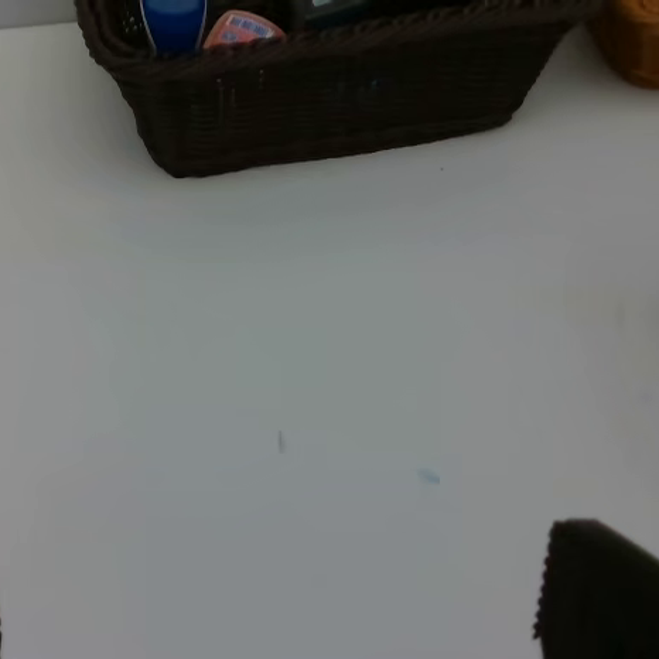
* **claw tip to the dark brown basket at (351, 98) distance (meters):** 0.38
